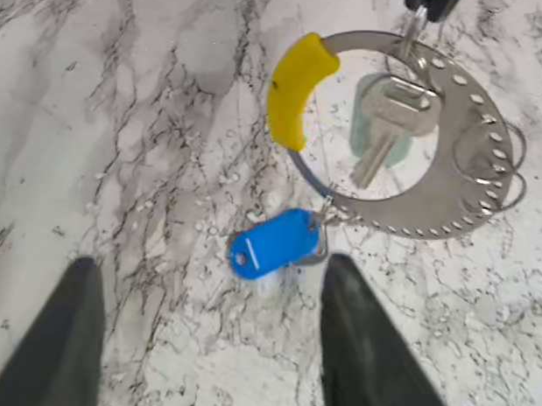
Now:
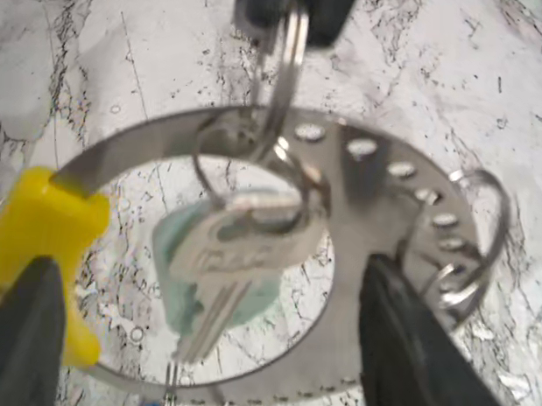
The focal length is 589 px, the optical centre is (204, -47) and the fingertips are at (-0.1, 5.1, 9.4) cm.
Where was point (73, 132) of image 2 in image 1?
[252, 95]
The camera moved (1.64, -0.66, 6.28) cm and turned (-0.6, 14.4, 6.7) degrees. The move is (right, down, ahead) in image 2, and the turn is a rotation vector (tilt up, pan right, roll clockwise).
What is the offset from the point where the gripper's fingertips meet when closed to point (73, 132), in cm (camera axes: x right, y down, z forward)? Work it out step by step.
Match in image 1: (252, 95)
Lens distortion: small
With the camera's turn undone = (252, 95) rotated by (0.6, -14.4, -6.7) degrees = (119, 92)
Parallax in x = 119 - 73 = 46 px
Pixels from centre = 119 - 204 = -85 px
Depth = (focal length · move right - pixels from centre · move ahead) / parallax = (589 · 1.64 - (-85) · 6.28) / 46 = (965.96 - (-533.8)) / 46 = 1499.76 / 46 = 32.6 cm
Right of the camera ≈ -7.3 cm
Down from the camera ≈ 9.3 cm
From the fingertips = (right, down, depth) - fingertips = (-7.3, 9.3, 32.6) - (-0.1, 5.1, 9.4) = (-7.2, 4.2, 23.2) cm
Between the fingers? no
